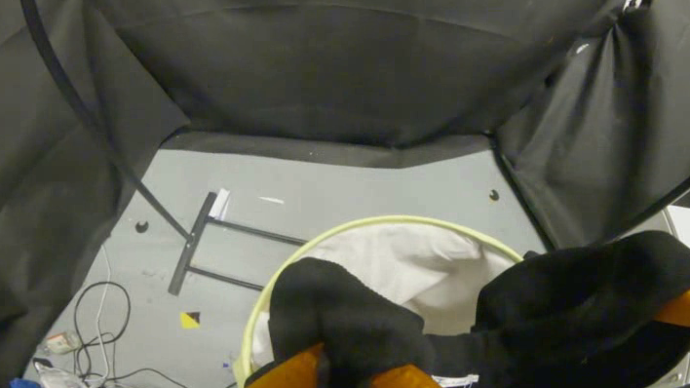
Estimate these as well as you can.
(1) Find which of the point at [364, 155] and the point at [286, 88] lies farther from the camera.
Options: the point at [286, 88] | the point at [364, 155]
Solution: the point at [364, 155]
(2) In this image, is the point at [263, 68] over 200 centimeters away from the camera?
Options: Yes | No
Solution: No
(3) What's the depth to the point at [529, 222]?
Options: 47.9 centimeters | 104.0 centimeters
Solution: 104.0 centimeters
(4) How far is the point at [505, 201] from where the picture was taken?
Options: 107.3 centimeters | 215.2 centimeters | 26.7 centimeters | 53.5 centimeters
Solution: 107.3 centimeters
